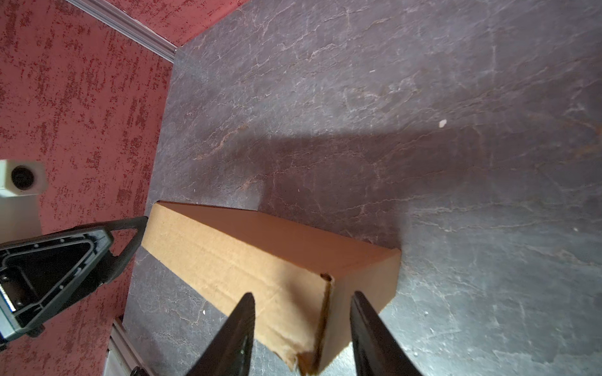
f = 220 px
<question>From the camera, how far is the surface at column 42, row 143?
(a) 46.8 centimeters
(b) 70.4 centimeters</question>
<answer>(a) 46.8 centimeters</answer>
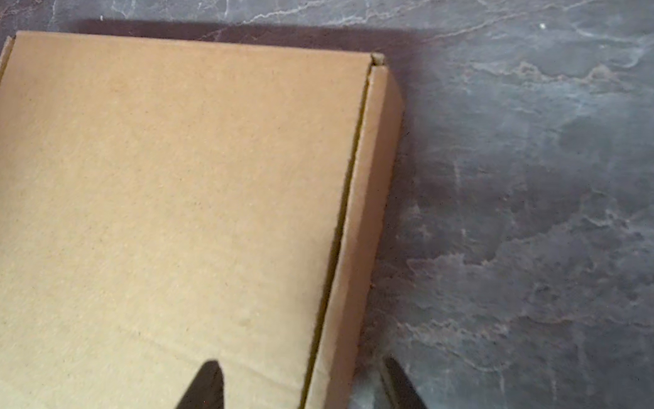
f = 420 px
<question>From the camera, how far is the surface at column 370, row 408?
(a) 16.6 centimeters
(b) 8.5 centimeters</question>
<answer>(a) 16.6 centimeters</answer>
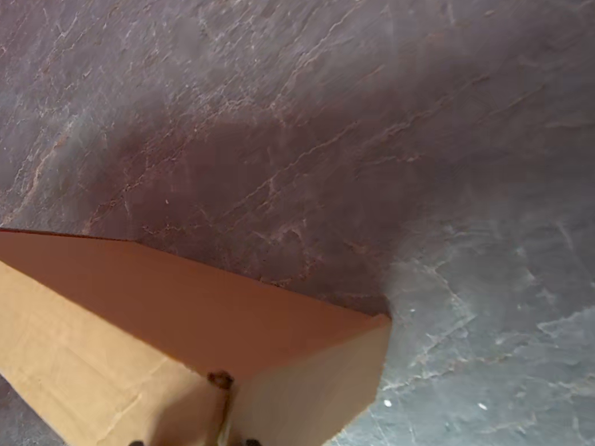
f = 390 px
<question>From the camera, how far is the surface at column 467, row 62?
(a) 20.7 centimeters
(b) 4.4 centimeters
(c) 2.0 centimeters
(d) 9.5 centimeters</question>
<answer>(a) 20.7 centimeters</answer>
